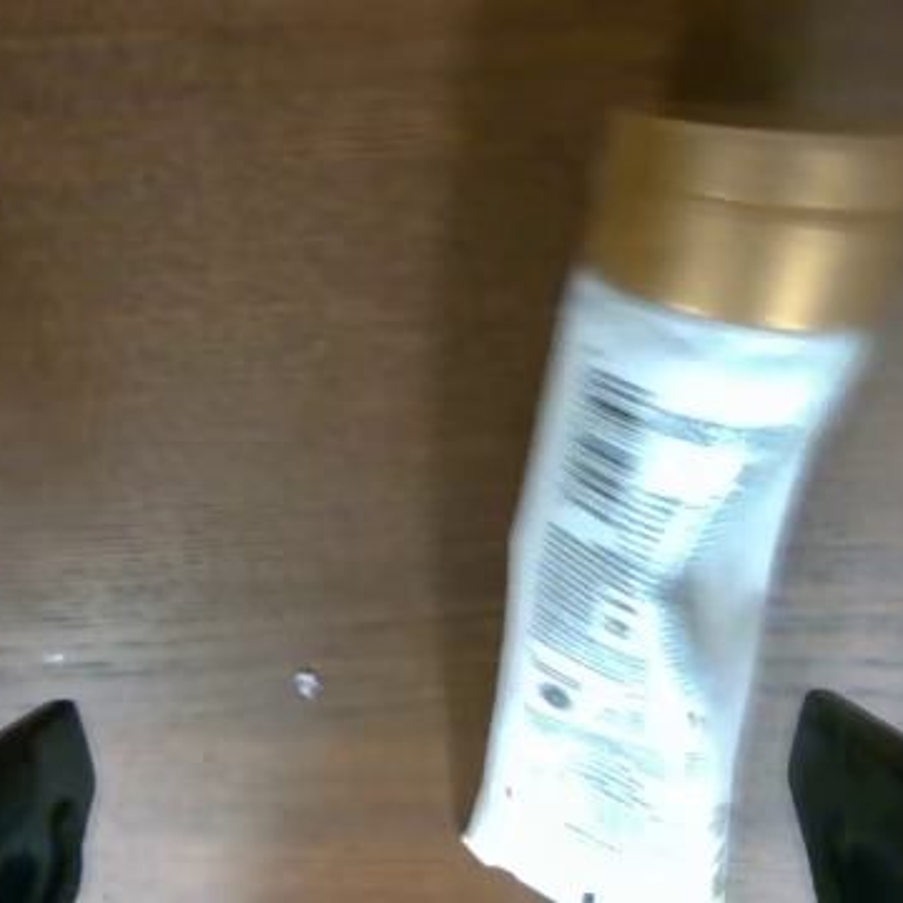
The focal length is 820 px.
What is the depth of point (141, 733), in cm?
22.9
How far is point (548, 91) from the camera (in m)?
0.146
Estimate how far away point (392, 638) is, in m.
0.207
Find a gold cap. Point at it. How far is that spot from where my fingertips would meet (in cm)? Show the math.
Where the fingertips would meet: at (438, 741), depth: about 9.5 cm
Gold cap: at (753, 216), depth: about 11.8 cm
Forward = object depth - fingertip depth = 11.8 - 9.5 = 2.3 cm
Right of the fingertips: about 4.6 cm
Down from the fingertips: about -6.8 cm
Total distance = sqrt(forward^2 + right^2 + down^2) = sqrt(2.3^2 + 4.6^2 + (-6.8)^2) = 8.5 cm
